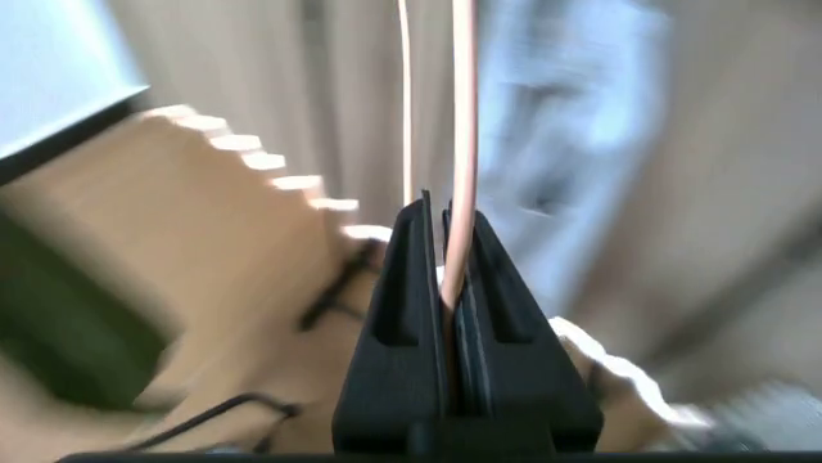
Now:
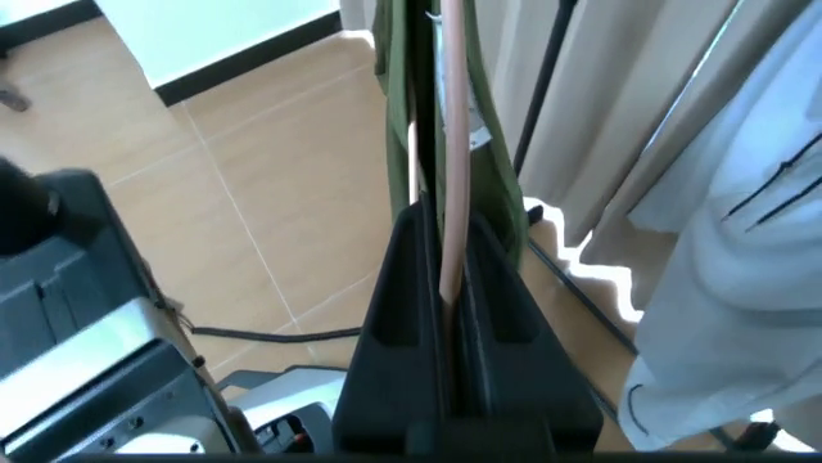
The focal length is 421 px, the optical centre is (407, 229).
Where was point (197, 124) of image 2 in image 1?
out of view
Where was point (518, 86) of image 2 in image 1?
[318, 124]
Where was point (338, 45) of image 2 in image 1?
[141, 123]
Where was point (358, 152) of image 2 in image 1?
[186, 223]
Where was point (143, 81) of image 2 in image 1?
out of view
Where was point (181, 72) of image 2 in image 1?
out of view
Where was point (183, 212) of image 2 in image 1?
out of view
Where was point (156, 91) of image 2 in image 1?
out of view
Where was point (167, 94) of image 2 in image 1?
out of view
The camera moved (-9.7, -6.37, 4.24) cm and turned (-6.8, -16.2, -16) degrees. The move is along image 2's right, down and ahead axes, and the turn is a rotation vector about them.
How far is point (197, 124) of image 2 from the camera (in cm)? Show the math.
Match in image 1: out of view, so can't triangulate
Depth ≈ 152.6 cm
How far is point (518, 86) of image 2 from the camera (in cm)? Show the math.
Match in image 1: (318, 124)
Lens distortion: small
With the camera's turn undone = (318, 124) rotated by (6.8, 16.2, 16) degrees = (476, 66)
Parallax in x = 476 − 518 = -42 px
Pixels from centre = 476 − 407 = 69 px
Depth = (focal length × move right − pixels from centre × move ahead) ÷ parallax = (421 × (-9.7) − 69 × 4.24) ÷ (-42) = (-4083.7 − 292.56) ÷ (-42) = -4376.26 ÷ (-42) = 104.2 cm
